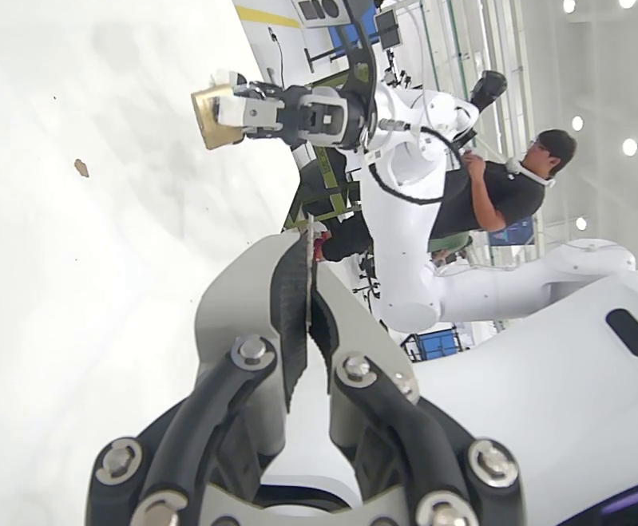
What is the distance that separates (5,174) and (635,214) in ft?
20.516

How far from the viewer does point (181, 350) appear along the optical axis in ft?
1.121

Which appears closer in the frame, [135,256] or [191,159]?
[135,256]

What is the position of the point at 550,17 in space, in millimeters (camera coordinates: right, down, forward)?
(2833, -3008, 4534)

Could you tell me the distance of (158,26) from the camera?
1.422 ft

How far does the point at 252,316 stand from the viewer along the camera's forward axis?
9.5 centimetres

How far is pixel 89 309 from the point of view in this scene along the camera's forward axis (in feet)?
0.845

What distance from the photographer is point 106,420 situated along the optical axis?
247 millimetres

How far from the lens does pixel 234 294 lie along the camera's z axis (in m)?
0.100

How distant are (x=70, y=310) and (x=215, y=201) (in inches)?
10.08

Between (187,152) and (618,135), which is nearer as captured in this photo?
(187,152)

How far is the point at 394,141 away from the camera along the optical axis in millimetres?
416

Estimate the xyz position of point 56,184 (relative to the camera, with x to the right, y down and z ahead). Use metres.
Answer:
(-0.179, -0.053, 0.254)

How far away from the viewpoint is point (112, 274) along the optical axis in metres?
0.284

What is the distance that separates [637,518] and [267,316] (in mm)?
400

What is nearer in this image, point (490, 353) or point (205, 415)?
point (205, 415)

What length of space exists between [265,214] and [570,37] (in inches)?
222.23

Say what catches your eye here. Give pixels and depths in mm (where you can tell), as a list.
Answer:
- key (309, 236)
- padlock (208, 119): 303 mm
